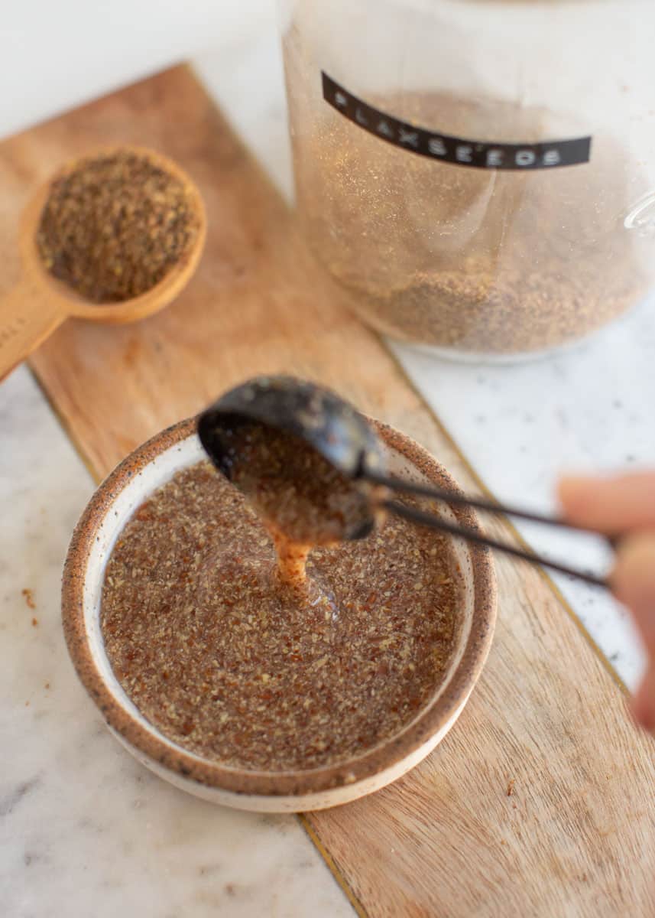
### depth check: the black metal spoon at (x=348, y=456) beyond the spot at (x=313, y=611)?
no

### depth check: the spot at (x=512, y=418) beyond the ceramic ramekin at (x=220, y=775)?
yes

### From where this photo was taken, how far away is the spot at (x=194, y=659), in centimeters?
33.7cm from the camera.

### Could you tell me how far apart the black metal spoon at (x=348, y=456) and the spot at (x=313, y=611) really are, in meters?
Just about 0.064m.

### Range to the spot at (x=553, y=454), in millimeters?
Close to 394mm.

